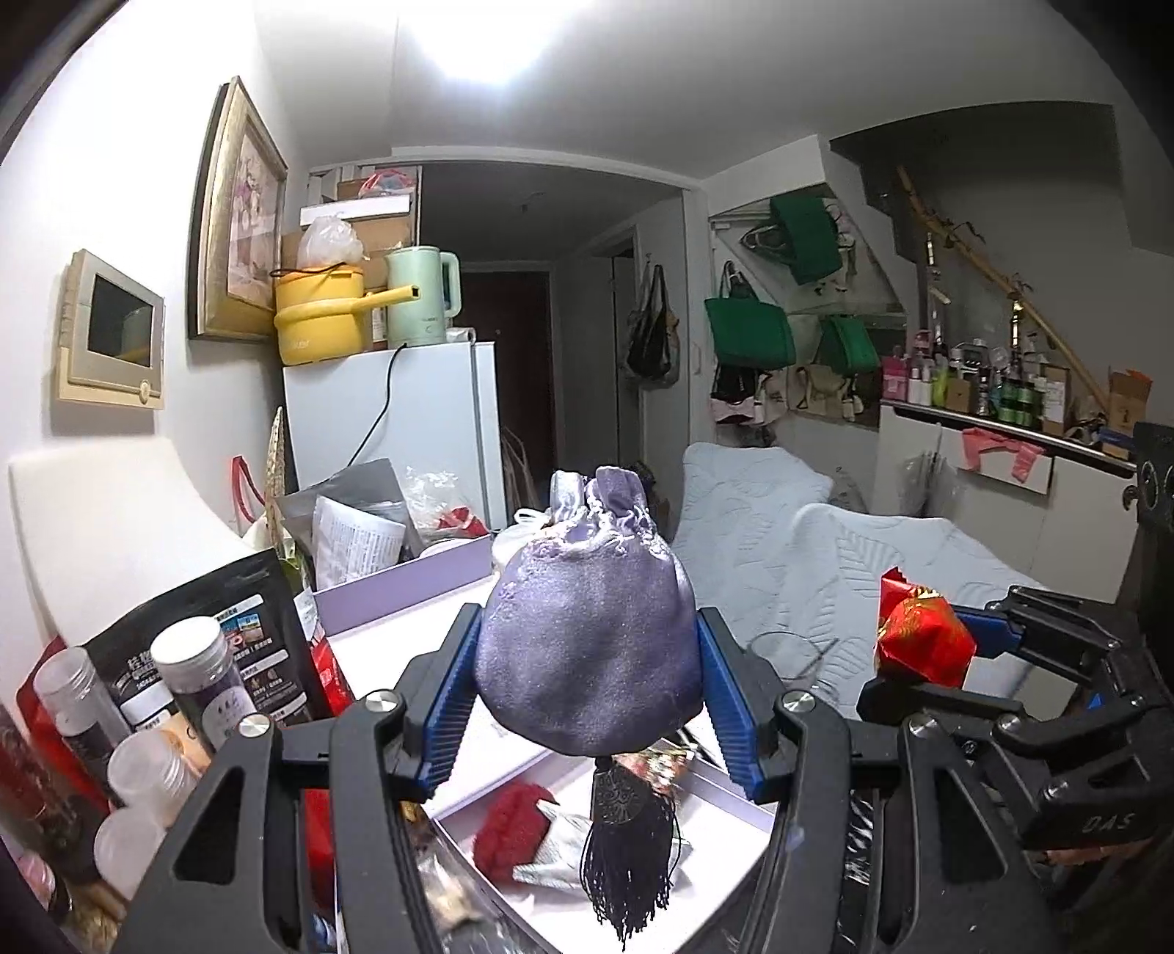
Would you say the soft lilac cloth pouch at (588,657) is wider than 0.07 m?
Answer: no
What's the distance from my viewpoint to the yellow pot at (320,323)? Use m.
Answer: In camera coordinates, the yellow pot at (320,323) has a depth of 0.793 m.
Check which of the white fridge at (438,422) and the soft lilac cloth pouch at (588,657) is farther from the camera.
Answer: Between the white fridge at (438,422) and the soft lilac cloth pouch at (588,657), the greater distance from the camera belongs to the white fridge.
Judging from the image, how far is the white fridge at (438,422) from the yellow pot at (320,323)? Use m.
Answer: A string stretched from the white fridge at (438,422) to the yellow pot at (320,323) would measure 0.365 m.
